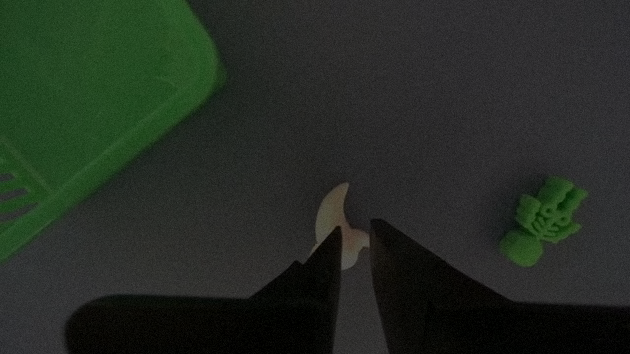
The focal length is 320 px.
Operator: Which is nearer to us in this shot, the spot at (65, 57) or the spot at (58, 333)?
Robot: the spot at (65, 57)
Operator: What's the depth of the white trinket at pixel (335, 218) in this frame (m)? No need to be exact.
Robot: 0.13 meters
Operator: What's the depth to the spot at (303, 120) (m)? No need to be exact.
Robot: 0.12 meters
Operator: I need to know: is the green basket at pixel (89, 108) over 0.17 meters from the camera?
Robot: no
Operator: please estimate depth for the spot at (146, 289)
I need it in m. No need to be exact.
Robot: 0.14 meters
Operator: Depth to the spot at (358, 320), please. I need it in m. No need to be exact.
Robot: 0.13 meters
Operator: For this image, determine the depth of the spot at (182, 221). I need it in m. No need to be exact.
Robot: 0.13 meters
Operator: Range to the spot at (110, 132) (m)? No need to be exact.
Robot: 0.12 meters
